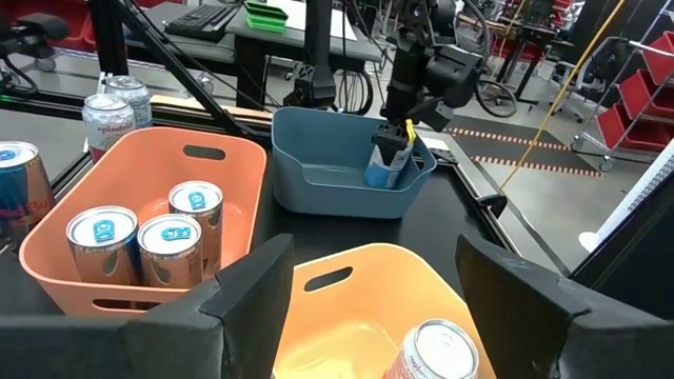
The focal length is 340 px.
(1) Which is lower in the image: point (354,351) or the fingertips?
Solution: In the image, point (354,351) appears lower than the fingertips.
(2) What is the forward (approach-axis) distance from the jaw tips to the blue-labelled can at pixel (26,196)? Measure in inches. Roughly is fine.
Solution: 9 inches along the approach axis.
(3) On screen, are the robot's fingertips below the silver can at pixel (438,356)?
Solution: No.
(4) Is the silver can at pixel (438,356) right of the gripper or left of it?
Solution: Right, as far as I can tell.
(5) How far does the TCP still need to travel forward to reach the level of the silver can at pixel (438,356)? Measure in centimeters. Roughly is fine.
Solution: About 12 centimeters, forward only.
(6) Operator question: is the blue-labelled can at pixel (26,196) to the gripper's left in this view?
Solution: Yes
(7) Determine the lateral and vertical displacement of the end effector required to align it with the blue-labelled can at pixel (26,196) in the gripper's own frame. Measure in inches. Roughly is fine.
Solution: It's 13 inches to the left and 3 inches down.
